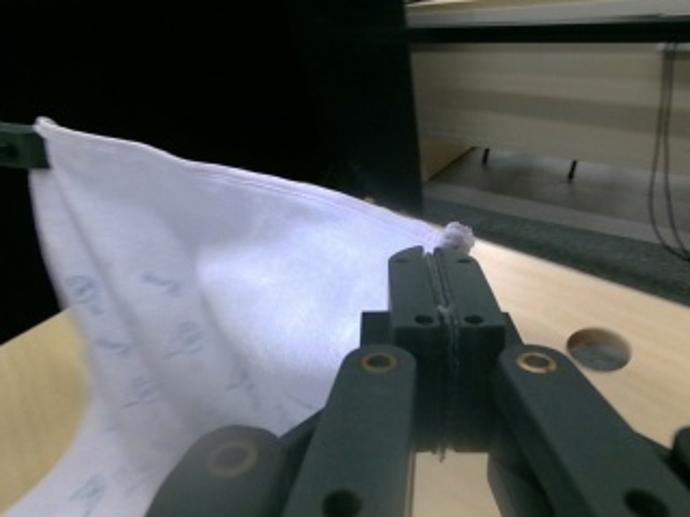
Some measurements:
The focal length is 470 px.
> Which is nearer to us in this shot, the spot at pixel (402, 162) or the spot at pixel (471, 186)?
1: the spot at pixel (402, 162) 2: the spot at pixel (471, 186)
1: the spot at pixel (402, 162)
> Tell me the depth offset from the spot at pixel (598, 319) to the spot at pixel (589, 186).
1: 2.57 m 2: 1.34 m
2: 1.34 m
> What's the distance between the spot at pixel (479, 384) and the spot at pixel (471, 186)?
1: 2.77 m 2: 1.97 m
2: 1.97 m
> How far is the spot at pixel (639, 199) from me, looking through this camera?
1: 1.59 m 2: 3.26 m 3: 0.77 m 4: 6.71 m
1: 1.59 m
> which one is more distant the spot at pixel (585, 311) or the spot at pixel (479, 384)
1: the spot at pixel (585, 311) 2: the spot at pixel (479, 384)
1: the spot at pixel (585, 311)
